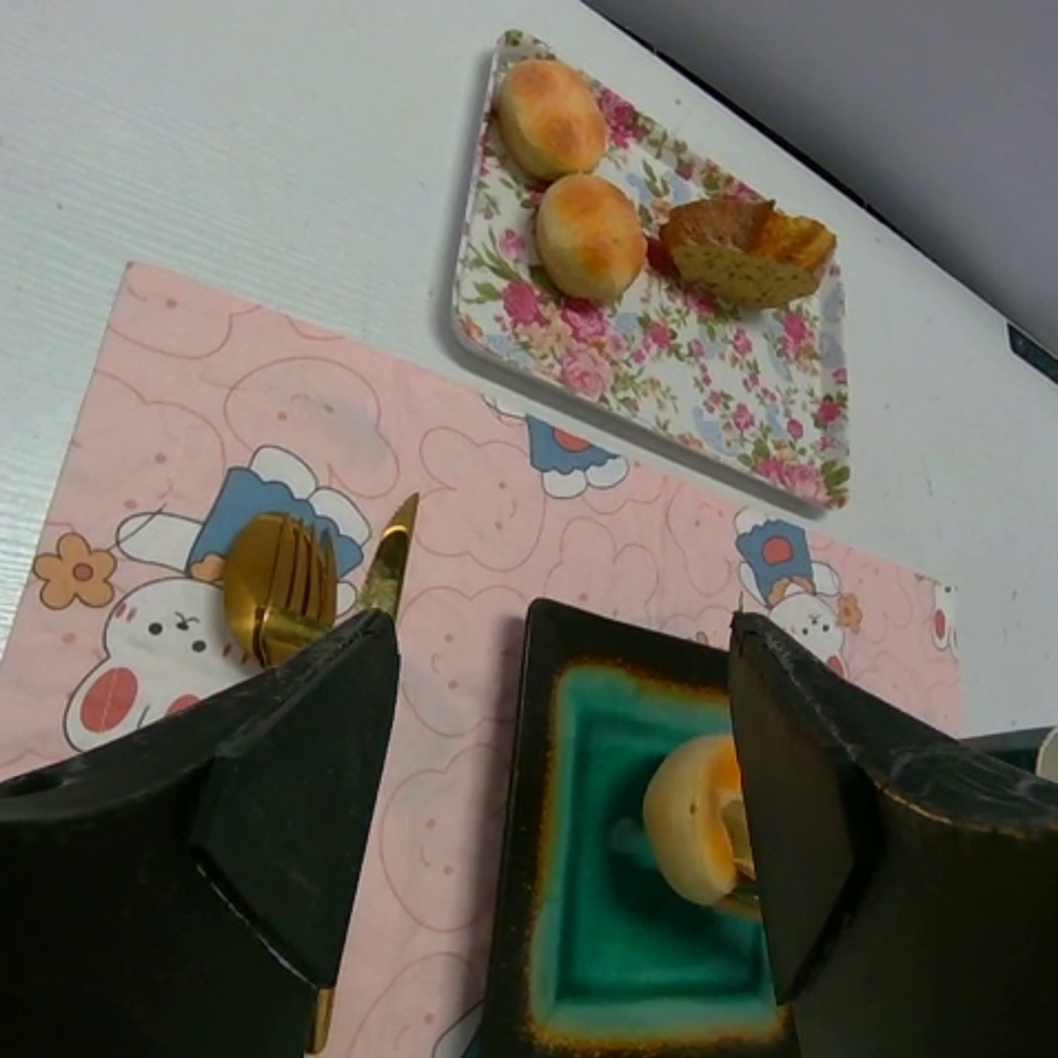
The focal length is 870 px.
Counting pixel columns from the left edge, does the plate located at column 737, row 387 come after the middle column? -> yes
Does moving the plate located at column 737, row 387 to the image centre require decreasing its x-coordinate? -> yes
